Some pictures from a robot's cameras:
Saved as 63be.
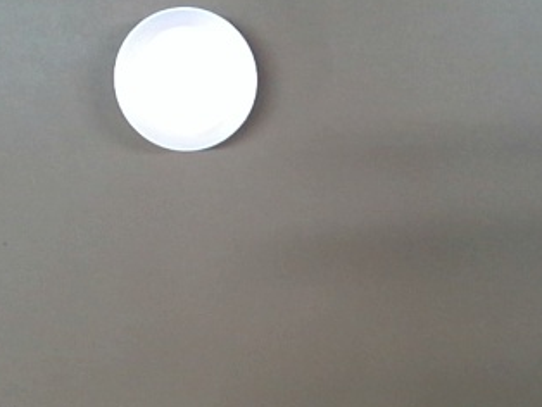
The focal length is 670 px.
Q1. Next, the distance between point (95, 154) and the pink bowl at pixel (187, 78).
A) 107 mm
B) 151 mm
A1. A)

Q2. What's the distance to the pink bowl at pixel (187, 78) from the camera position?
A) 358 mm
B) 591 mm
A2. B)

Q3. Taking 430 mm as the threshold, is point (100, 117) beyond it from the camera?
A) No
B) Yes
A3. B)

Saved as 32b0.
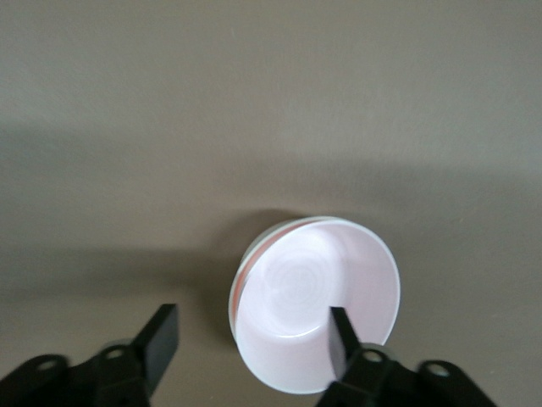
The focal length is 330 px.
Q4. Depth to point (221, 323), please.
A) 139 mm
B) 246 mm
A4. B)

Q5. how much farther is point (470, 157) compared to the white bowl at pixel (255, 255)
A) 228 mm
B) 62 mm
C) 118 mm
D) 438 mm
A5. B)

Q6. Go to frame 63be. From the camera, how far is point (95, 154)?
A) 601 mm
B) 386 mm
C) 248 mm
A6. A)

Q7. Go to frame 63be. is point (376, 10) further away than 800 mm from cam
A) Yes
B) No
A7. B)

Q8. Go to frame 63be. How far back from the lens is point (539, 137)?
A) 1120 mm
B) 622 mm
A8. B)

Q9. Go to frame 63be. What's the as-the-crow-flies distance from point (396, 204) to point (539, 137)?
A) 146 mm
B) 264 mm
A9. A)

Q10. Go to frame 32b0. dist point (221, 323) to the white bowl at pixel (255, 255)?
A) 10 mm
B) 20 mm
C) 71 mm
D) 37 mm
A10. C)

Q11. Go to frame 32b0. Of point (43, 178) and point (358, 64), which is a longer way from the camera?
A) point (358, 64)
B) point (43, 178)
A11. A)

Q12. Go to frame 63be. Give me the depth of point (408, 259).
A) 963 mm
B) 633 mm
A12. B)

